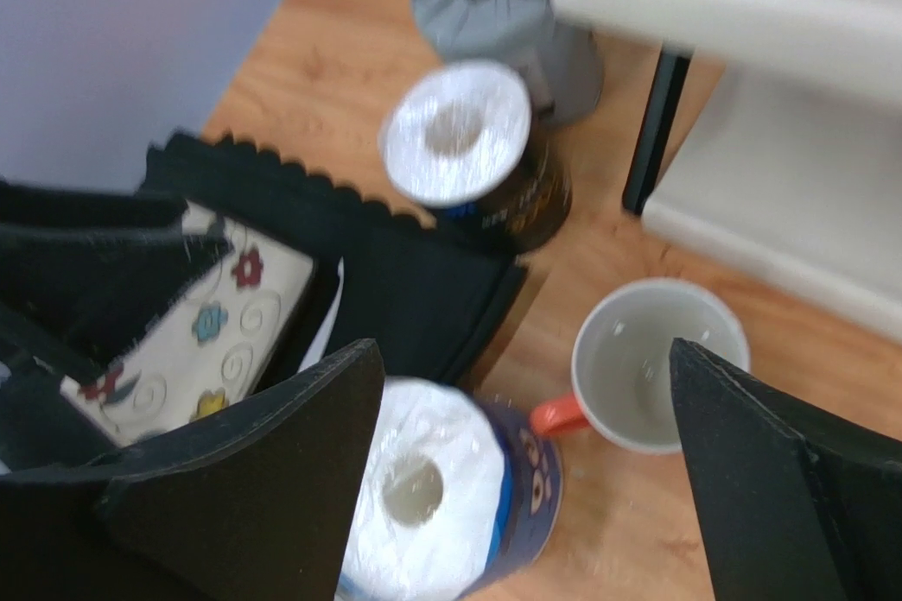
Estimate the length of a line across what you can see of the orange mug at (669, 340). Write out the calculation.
Actual size ≈ 8.6 cm
Edges: (595, 427), (710, 293)
Size in pixels = sqrt((710 - 595)^2 + (427 - 293)^2) = 177 px
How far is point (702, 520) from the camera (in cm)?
12.0
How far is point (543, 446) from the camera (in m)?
0.34
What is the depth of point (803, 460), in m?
0.07
